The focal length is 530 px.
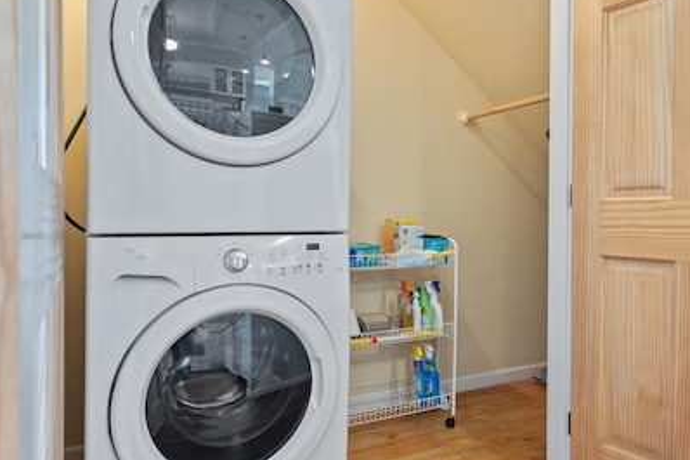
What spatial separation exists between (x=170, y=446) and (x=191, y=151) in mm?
715

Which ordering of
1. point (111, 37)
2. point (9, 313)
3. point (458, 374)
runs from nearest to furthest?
point (9, 313), point (111, 37), point (458, 374)

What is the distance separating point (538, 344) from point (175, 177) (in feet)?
7.65

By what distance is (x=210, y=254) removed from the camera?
1.35 meters

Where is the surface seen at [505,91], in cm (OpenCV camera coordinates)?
(81, -70, 255)

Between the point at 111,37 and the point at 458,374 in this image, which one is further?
the point at 458,374

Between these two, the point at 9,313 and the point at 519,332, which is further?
the point at 519,332

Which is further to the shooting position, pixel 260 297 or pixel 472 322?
pixel 472 322

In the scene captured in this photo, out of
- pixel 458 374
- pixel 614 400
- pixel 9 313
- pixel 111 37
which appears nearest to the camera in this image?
pixel 9 313

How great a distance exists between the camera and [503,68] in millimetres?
2409

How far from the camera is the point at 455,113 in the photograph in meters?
2.62

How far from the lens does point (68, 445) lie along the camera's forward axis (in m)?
1.99

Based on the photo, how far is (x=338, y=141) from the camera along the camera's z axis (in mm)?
1480

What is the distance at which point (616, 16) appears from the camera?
145 cm

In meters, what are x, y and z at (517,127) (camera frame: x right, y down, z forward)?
(0.93, -0.55, 2.74)

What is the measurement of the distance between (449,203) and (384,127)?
0.52 metres

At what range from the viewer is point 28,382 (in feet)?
1.60

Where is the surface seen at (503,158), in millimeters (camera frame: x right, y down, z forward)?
(862, -386, 2774)

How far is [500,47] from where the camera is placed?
2.31 meters

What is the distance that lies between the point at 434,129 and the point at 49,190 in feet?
6.56

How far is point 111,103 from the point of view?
4.14 ft

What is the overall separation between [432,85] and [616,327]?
1503 mm

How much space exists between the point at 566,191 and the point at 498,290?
4.04ft
